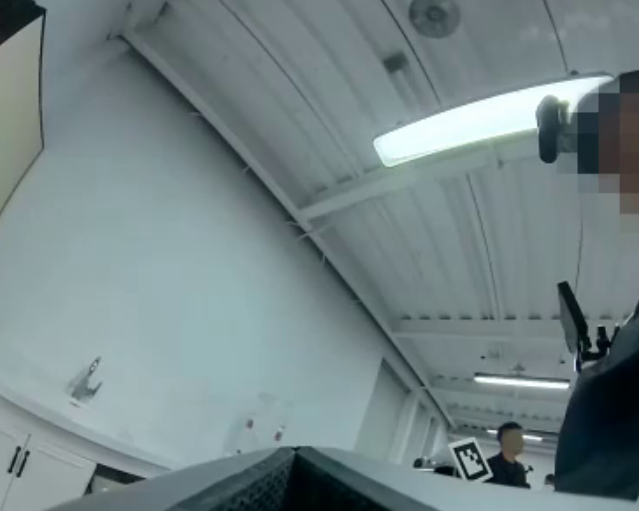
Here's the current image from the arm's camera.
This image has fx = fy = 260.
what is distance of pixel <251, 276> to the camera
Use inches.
~83.6 in

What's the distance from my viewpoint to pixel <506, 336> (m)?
~2.507 m

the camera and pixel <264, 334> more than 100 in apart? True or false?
false

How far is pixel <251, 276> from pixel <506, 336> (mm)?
~2682 mm

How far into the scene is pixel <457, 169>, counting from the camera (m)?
~1.581 m

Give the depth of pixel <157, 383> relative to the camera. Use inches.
~53.6 in

